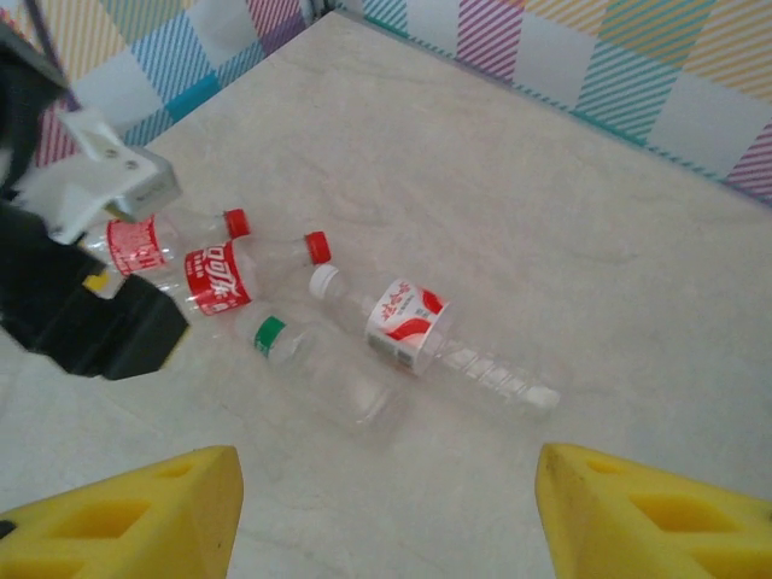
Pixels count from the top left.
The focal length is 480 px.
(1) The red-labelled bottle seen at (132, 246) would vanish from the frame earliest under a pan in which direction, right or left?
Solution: right
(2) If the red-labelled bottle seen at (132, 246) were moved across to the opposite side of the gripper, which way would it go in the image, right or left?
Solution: right
